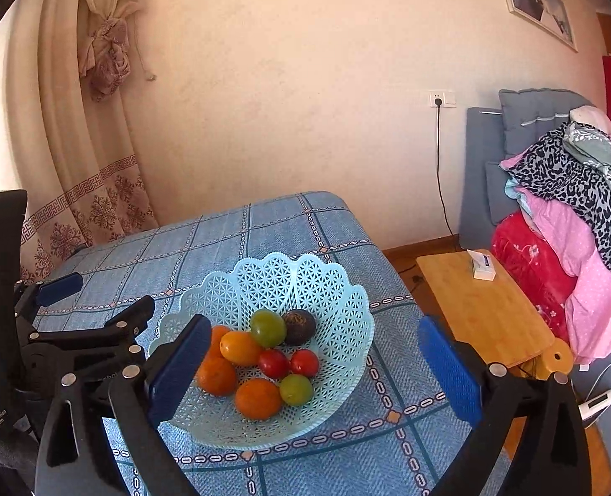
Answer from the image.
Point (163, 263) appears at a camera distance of 43.9 centimeters.
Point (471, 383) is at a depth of 6.2 centimeters.
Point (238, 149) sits 109.0 centimeters from the camera.
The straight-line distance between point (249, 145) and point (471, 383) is 118.6 centimeters.
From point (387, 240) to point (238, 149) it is 94.5 centimeters.
